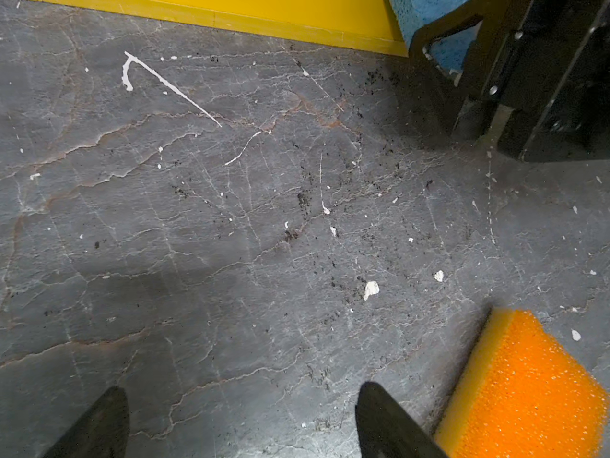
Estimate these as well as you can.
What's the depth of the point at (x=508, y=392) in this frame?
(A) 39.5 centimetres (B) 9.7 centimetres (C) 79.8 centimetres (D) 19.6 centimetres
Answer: D
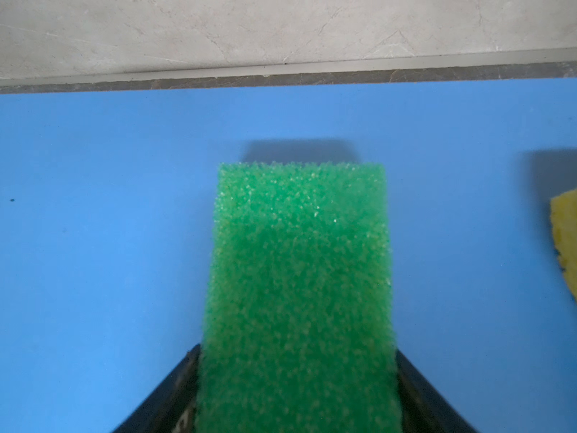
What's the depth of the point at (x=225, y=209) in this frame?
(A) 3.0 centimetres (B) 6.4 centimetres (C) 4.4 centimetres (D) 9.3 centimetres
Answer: D
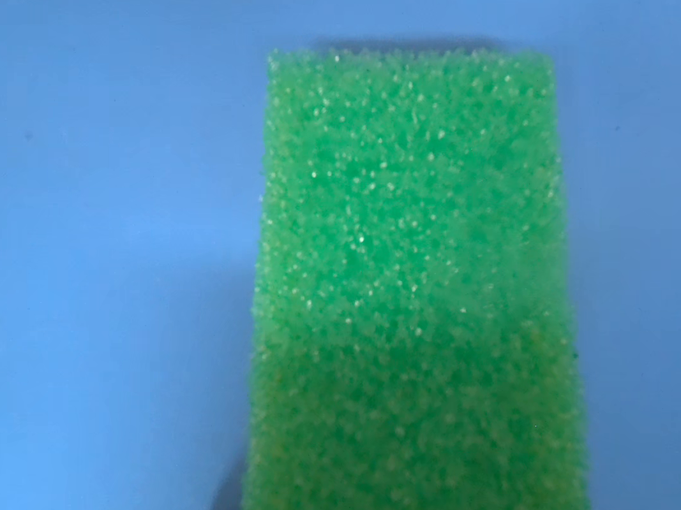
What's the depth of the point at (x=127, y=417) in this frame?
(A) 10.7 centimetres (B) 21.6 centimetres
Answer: A
